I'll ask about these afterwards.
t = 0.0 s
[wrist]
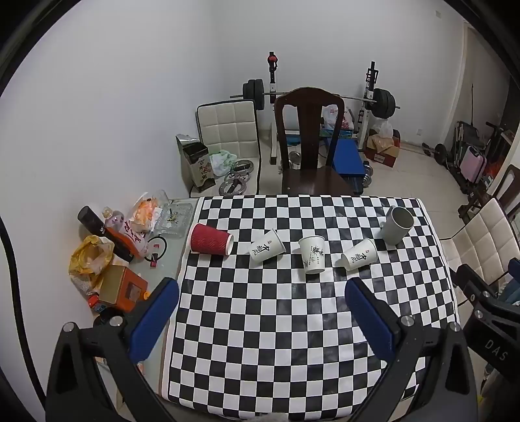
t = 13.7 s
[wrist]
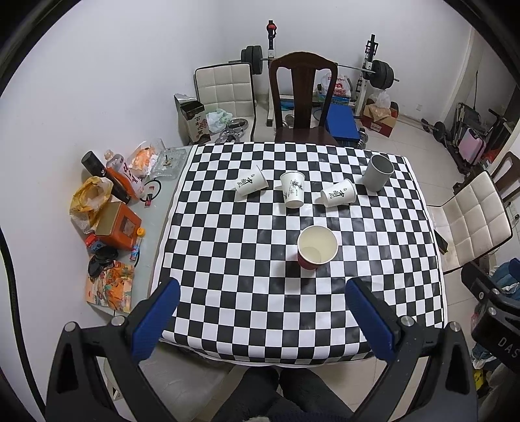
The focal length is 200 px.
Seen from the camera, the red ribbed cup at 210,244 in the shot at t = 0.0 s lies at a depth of 531 mm.
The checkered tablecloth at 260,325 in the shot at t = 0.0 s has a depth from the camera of 442 mm.
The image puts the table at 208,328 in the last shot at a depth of 420 mm.
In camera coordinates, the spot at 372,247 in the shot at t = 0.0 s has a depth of 472 mm.
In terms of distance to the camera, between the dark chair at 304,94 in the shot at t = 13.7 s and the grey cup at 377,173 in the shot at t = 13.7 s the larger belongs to the dark chair.
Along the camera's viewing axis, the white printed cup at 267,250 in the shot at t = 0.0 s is 515 mm out.
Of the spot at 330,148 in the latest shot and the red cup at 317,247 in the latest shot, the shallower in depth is the red cup at 317,247 in the latest shot.
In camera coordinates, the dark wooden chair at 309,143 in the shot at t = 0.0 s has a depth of 1151 mm.
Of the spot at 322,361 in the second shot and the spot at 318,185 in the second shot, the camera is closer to the spot at 322,361 in the second shot.
